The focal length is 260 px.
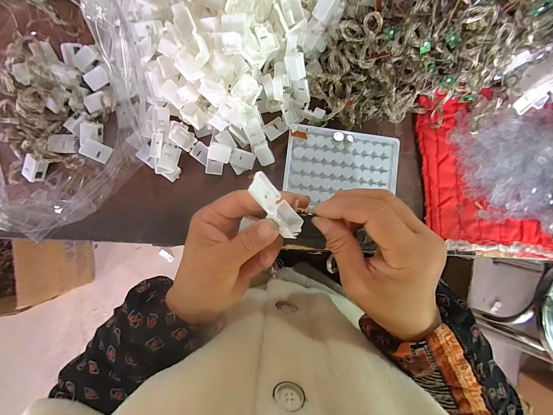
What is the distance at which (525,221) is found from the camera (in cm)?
34.5

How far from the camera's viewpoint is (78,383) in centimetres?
24.4

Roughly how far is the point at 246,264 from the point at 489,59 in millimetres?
339

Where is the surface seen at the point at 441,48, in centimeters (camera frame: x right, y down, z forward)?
(17.9, -17.2, 28.5)

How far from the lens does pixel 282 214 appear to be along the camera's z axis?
0.21m

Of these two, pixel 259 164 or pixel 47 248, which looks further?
pixel 47 248

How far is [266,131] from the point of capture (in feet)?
1.04

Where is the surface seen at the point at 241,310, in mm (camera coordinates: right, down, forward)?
(-38, 112, 287)

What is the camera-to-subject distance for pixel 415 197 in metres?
0.34

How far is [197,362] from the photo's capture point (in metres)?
0.21

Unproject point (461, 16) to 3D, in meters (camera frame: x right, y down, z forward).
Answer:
(0.185, -0.191, 0.262)

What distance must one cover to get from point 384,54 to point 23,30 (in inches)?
15.28

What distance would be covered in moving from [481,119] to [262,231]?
13.24 inches

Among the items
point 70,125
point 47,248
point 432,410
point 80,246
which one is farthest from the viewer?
point 80,246

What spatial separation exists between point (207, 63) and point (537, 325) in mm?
903

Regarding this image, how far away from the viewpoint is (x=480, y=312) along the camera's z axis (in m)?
0.78

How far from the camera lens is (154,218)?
31.6cm

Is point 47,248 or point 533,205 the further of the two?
point 47,248

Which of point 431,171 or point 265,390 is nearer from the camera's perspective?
point 265,390

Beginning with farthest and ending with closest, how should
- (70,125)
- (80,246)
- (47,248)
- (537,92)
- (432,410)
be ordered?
1. (80,246)
2. (47,248)
3. (537,92)
4. (70,125)
5. (432,410)

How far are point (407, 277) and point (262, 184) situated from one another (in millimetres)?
114

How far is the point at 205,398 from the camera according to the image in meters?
0.19

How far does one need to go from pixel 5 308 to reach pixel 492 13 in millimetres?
1125
